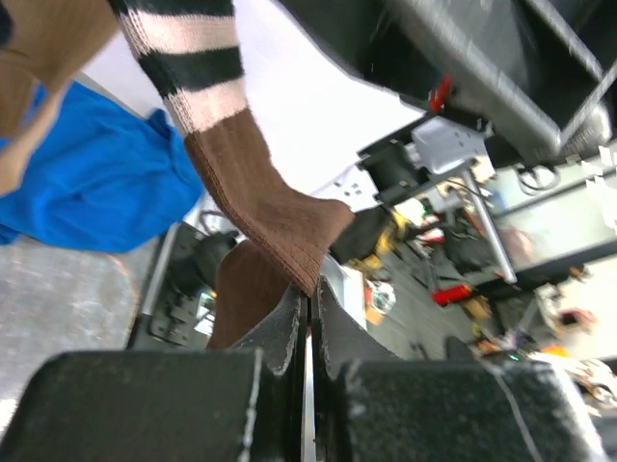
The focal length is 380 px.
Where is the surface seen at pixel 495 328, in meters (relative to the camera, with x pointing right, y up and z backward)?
(2.005, -1.068, -4.153)

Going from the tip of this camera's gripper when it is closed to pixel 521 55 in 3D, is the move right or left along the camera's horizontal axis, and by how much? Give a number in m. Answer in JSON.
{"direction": "right", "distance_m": 0.066}

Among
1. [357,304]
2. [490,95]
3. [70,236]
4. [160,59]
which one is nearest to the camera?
[160,59]

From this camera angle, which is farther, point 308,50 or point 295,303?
point 308,50

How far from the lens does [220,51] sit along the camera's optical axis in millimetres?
104

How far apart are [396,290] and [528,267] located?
61.58 inches

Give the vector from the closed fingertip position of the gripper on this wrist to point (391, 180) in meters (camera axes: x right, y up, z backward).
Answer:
(0.103, 0.086, -0.341)

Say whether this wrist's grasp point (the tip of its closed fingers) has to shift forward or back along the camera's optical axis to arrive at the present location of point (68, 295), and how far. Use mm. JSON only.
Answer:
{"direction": "forward", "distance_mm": 303}

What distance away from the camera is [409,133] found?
1.594ft

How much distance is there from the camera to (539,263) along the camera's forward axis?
151.27 inches

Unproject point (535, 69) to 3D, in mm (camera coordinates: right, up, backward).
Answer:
(74, 54, -124)

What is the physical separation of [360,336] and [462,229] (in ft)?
12.615

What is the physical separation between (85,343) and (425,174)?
1.552 feet

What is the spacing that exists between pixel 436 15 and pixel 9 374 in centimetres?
48.6

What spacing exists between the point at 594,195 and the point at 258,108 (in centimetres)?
411.8

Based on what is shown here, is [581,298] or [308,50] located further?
[581,298]

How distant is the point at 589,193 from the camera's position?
3701mm

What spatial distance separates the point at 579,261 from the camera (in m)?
3.625

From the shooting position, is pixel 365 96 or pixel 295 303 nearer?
pixel 295 303

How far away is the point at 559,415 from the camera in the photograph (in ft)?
0.099

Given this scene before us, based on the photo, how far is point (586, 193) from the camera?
3723mm

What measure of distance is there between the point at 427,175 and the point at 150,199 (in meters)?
0.416

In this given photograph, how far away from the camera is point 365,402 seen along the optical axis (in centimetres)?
3.1

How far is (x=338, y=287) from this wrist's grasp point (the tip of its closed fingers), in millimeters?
845

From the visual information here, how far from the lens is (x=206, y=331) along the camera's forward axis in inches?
23.20

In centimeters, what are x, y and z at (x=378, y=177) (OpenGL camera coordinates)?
(8.4, 7.2, -49.4)

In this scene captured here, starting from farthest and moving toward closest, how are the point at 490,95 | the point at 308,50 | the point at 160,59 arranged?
the point at 308,50 > the point at 490,95 > the point at 160,59
